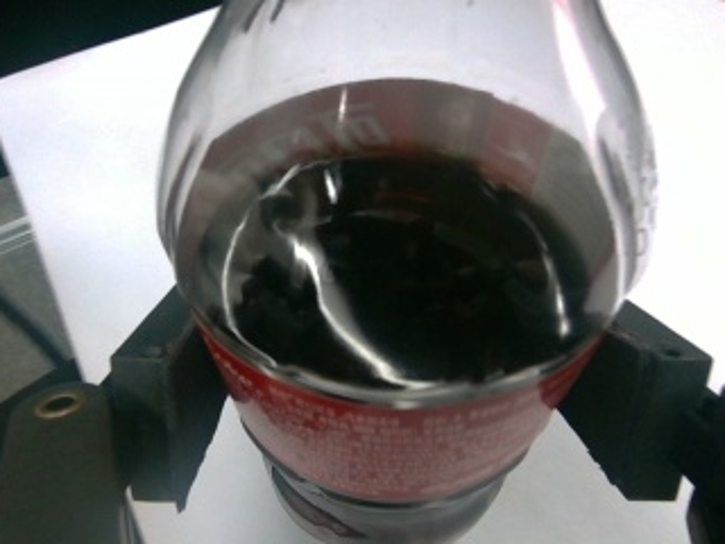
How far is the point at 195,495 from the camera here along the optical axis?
170 millimetres

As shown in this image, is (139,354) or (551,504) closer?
(139,354)

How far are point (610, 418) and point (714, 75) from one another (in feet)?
1.094

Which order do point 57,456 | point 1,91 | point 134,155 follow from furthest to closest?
point 1,91 → point 134,155 → point 57,456

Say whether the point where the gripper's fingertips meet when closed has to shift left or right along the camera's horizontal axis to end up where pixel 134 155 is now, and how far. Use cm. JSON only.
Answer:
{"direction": "left", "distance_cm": 14.3}

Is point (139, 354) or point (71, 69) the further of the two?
point (71, 69)

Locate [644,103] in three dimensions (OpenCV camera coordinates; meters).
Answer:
(0.171, -0.102, 0.304)

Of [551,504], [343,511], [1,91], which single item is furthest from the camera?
[1,91]

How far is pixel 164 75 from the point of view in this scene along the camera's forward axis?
1.153 feet

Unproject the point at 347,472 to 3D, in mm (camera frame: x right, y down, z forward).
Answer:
(-2, 28, 68)

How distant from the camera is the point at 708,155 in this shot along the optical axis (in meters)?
0.271

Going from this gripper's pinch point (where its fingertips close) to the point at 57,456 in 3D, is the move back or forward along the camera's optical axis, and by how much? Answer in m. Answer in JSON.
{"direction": "back", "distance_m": 0.058}

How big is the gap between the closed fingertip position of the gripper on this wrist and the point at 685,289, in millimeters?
169

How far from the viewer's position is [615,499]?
0.164 metres

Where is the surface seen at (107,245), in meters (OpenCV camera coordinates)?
(-0.132, -0.013, 0.248)

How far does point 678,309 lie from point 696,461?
0.534 feet

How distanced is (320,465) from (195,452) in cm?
2.2

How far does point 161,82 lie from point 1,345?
3.119 ft

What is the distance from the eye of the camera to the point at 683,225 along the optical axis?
0.239 metres

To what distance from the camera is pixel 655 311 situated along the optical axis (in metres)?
0.209

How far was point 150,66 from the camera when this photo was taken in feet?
1.187

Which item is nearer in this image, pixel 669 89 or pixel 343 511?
pixel 343 511

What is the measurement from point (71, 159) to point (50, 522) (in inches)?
11.99

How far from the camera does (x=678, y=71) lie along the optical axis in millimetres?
324

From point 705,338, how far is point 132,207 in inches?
10.94

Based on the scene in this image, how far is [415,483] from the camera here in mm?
69

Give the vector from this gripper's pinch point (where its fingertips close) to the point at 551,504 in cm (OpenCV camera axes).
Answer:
(5.8, 7.0, 5.1)
